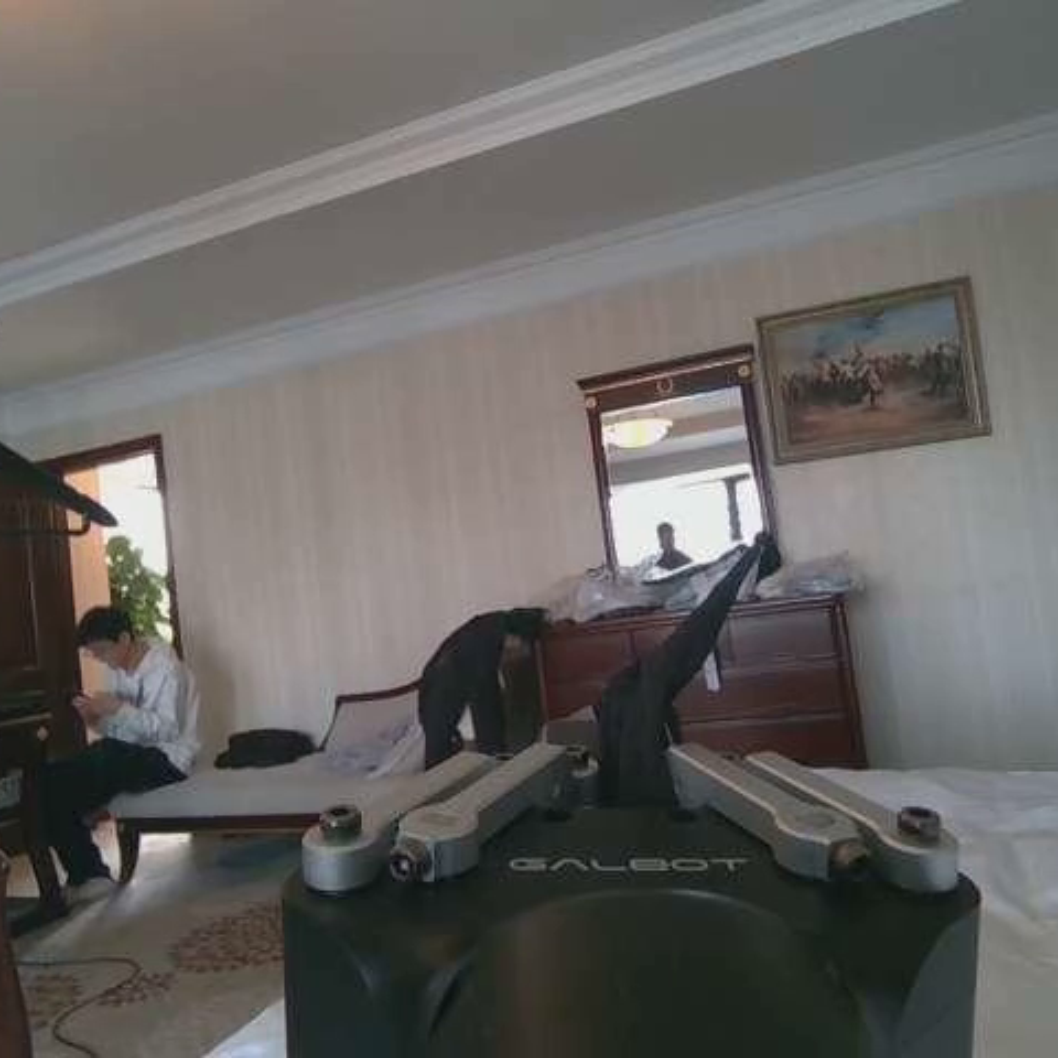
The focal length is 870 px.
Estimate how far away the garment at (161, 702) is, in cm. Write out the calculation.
Real size ~ 38.0 cm
Edges: (142, 743), (181, 662)
Size in pixels = sqrt((181 - 142)**2 + (743 - 662)**2) = 90 px
Depth = focal length * real size / size in pixels = 870 * 38.0 / 90 = 367.3 cm
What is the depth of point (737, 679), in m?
3.094
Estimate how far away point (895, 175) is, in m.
3.406
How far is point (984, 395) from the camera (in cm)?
328.4
